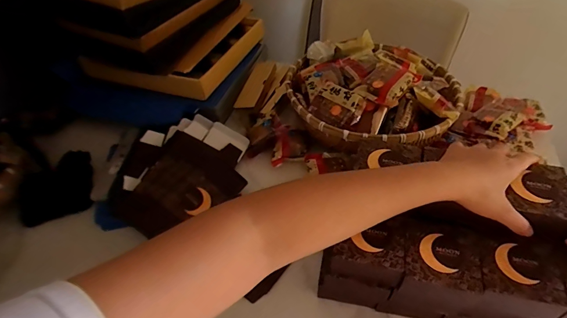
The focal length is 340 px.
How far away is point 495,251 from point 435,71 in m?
0.475

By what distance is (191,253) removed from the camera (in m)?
0.287

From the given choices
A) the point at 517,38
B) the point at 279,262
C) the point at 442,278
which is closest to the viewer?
the point at 279,262

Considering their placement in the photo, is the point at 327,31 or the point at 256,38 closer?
the point at 256,38

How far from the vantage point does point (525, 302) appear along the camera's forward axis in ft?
1.245

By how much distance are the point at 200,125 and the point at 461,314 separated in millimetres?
569

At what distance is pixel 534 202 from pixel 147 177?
1.972 ft

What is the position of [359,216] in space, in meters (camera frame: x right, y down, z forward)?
(0.080, 0.060, 0.357)

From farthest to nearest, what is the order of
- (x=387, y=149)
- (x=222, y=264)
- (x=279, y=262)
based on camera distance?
(x=387, y=149)
(x=279, y=262)
(x=222, y=264)

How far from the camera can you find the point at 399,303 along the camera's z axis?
46.2 cm

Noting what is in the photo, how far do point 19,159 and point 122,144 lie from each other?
18.9cm

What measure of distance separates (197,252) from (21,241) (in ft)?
1.943

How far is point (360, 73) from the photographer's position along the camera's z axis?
26.72 inches

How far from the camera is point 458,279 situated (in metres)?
0.392

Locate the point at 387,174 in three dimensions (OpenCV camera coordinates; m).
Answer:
(0.110, 0.017, 0.363)

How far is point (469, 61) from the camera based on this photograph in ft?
4.334

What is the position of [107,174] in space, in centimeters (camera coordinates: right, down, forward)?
(-35.5, 3.2, 69.1)

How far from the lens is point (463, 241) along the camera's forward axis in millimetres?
424

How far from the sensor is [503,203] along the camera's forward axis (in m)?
0.380

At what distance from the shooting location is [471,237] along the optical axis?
16.70 inches

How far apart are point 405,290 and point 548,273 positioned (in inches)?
6.19

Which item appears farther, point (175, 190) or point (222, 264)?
point (175, 190)

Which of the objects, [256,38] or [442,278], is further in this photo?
[256,38]
